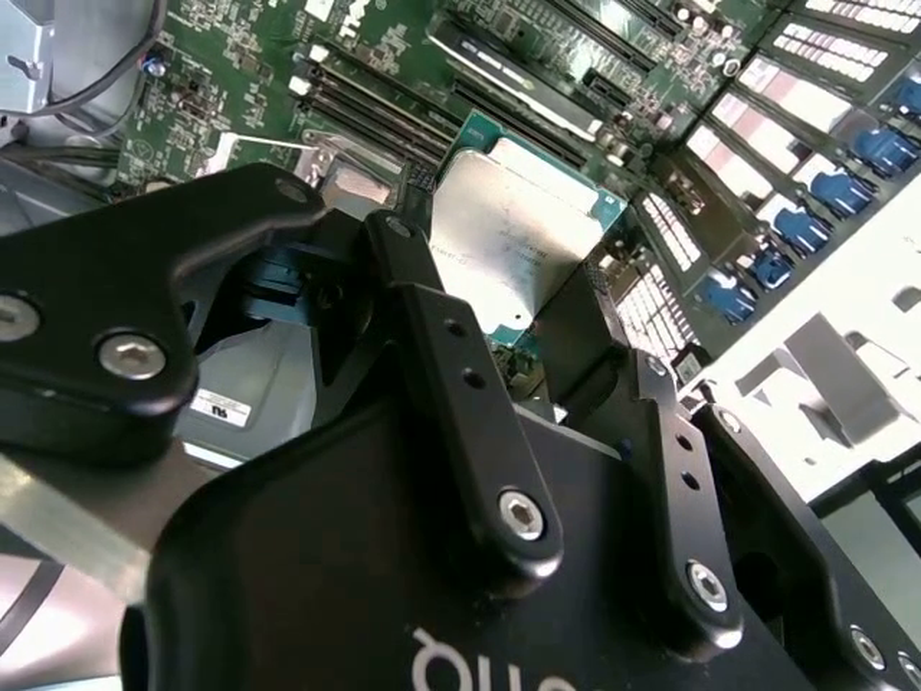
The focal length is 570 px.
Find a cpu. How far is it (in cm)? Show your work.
Location: (518, 238)
Edge pixels: (438, 179), (567, 277)
Apparent size = √((567 - 438)² + (277 - 179)²) = 162 px
Actual size ≈ 4.5 cm
Distance from the camera = focal length · actual size / apparent size = 570 · 4.5 / 162 = 15.8 cm
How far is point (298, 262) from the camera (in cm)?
10.5
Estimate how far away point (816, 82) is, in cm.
25.3
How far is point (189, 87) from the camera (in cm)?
31.3
